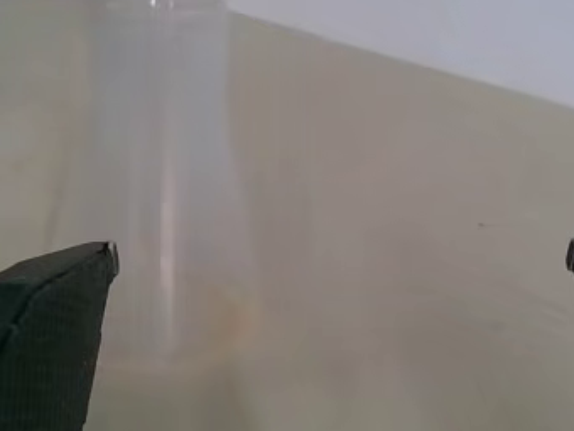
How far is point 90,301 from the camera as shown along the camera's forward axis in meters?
0.092

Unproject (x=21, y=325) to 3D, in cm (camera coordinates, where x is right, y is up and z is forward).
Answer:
(-2.7, -1.1, 6.9)

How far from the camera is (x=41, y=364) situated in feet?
0.239

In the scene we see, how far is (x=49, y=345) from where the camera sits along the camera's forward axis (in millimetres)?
75

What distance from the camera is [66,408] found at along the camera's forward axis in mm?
81

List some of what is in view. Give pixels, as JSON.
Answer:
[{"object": "clear bottle", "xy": [161, 196]}]

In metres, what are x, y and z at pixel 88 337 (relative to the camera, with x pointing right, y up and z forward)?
(-0.027, -0.017, 0.091)

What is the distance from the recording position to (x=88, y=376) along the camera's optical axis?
9.2cm

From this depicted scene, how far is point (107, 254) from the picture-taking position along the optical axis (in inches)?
3.97

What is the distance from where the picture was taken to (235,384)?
0.232m

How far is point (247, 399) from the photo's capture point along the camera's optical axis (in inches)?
8.89
